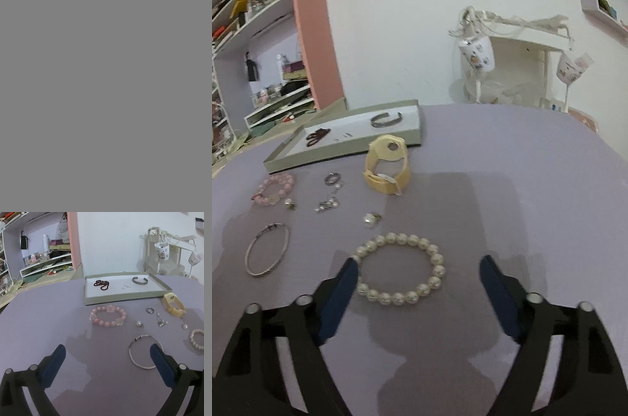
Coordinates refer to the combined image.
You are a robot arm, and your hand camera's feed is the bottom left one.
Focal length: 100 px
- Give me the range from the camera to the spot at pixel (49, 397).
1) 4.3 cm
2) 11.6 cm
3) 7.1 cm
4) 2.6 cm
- 2
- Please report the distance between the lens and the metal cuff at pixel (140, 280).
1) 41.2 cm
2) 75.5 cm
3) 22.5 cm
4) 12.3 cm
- 1
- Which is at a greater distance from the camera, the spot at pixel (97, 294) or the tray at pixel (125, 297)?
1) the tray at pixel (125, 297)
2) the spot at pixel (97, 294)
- 2
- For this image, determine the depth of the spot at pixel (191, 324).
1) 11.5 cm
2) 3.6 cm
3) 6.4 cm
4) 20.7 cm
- 4
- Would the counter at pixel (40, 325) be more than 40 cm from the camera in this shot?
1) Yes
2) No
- 2
